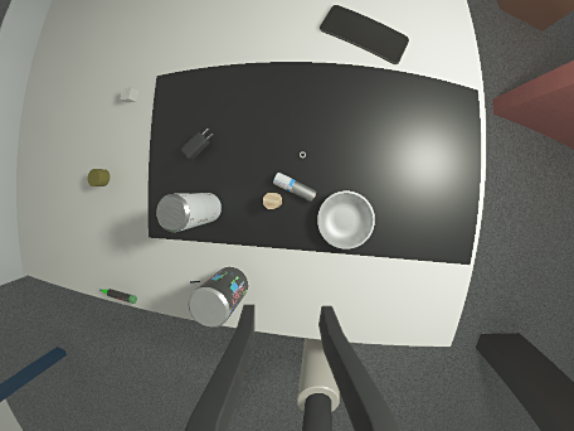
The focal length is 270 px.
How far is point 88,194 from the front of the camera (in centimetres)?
50.8

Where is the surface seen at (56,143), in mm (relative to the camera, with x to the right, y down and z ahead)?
(-587, -213, 511)

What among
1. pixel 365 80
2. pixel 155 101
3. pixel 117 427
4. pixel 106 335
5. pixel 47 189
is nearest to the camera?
pixel 365 80

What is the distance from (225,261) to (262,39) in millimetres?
425

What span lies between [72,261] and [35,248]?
0.624 ft

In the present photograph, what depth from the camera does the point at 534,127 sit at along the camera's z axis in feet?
3.191

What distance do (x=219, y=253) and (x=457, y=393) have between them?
1.655 m

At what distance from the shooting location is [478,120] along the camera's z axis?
0.408m

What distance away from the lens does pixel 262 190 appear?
46.3cm

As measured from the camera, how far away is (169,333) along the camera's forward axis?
1.312 meters

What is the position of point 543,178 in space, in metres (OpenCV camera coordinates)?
(1.396, -0.259, 1.019)

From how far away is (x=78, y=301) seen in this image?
54.46 inches

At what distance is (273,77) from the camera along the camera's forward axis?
0.444 metres

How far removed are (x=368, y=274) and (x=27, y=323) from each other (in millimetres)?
2840

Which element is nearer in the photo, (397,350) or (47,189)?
(47,189)

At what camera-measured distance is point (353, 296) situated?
46.3cm

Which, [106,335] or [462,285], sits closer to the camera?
[462,285]
